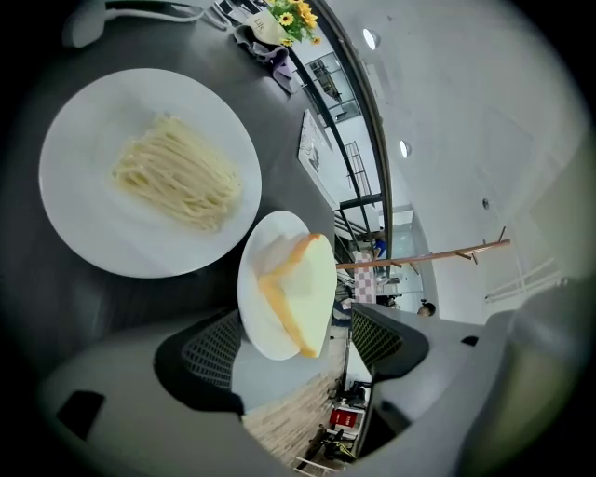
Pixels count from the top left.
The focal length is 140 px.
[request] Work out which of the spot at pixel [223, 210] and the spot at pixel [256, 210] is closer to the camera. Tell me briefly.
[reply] the spot at pixel [223, 210]
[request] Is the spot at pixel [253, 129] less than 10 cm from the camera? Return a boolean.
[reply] false
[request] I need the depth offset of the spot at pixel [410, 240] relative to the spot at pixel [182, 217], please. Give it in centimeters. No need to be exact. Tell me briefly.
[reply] 424 cm.
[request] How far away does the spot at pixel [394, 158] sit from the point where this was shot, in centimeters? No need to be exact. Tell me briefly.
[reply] 431 cm, roughly.
